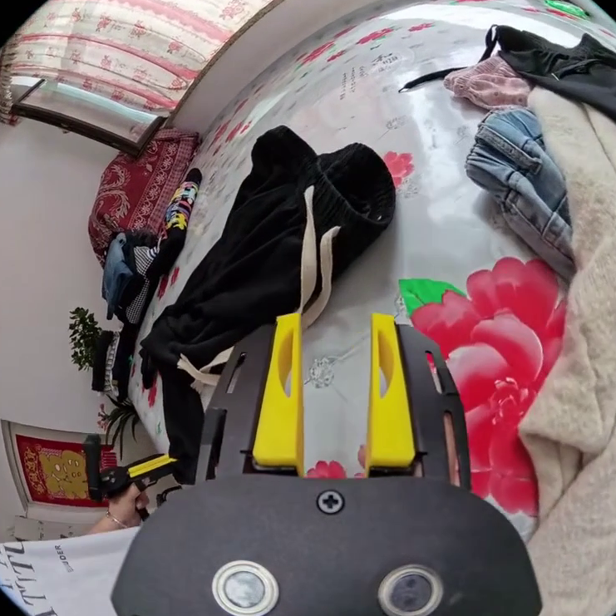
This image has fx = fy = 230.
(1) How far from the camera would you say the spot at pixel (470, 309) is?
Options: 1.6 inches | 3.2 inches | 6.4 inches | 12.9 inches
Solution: 6.4 inches
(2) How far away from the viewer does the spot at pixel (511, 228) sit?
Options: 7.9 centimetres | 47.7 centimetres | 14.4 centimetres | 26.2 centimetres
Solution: 14.4 centimetres
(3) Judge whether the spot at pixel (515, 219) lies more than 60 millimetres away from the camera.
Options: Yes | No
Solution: Yes
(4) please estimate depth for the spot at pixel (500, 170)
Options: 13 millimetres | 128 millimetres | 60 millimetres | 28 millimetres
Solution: 128 millimetres
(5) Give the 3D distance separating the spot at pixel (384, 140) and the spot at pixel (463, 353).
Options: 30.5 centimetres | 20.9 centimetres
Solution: 30.5 centimetres
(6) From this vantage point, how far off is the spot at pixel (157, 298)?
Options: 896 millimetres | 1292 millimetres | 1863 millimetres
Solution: 896 millimetres
